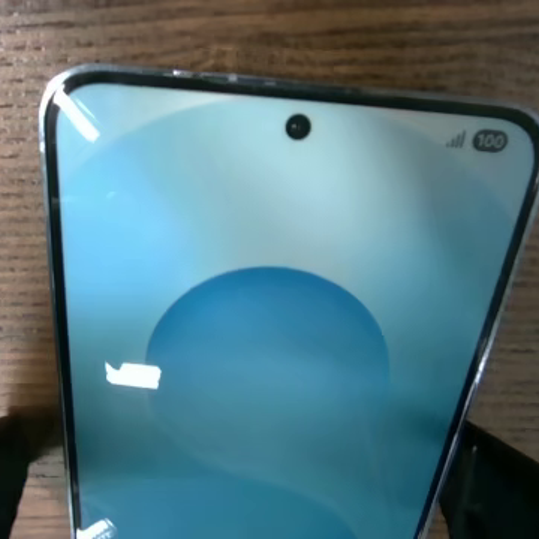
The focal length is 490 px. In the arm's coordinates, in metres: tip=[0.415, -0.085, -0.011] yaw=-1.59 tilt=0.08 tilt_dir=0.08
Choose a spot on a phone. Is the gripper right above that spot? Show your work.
Phone: pixel (289, 217)
Going straight down, the gripper lands at: (233, 442)
Offset right in the picture ≈ 0.009 m
Offset up in the picture ≈ 0.047 m
Picture right, in the arm's axes = (cos(yaw), sin(yaw)) = (cos(-1.59), sin(-1.59)) = (-0.019, -1.000)
Picture up, in the arm's axes = (-sin(yaw), cos(yaw)) = (1.000, -0.019)
Move = offset right × picture right + offset up × picture up = 0.009 × (-0.019, -1.000) + 0.047 × (1.000, -0.019) = (0.047, -0.010) m
Target = tip + move = (0.415, -0.085) + (0.047, -0.010) = (0.462, -0.095) m
Length of the move = √(0.047² + (-0.010)²) = 0.048 m
Lined up (within 0.02 m)? 0.048 ≥ 0.02, so no
